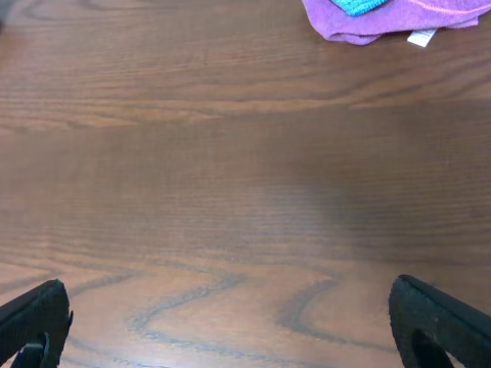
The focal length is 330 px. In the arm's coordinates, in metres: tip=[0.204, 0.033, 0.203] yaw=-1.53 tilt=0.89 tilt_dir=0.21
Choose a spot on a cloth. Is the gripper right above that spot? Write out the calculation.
Cloth: at (403, 14)
Going straight down, the gripper lands at: (274, 329)
Gap right in the picture: about 0.153 m
Gap up in the picture: about 0.292 m
Picture right, in the arm's axes = (cos(yaw), sin(yaw)) = (cos(-1.53), sin(-1.53)) = (0.041, -0.999)
Picture up, in the arm's axes = (-sin(yaw), cos(yaw)) = (0.999, 0.041)
Move = gap right * picture right + gap up * picture up = 0.153 * (0.041, -0.999) + 0.292 * (0.999, 0.041) = (0.298, -0.141) m
New position = tip + move = (0.204, 0.033) + (0.298, -0.141) = (0.502, -0.108) m
Distance to move = sqrt(0.298^2 + (-0.141)^2) = 0.330 m
Lined up (within 0.02 m)? 0.330 >= 0.02, so no
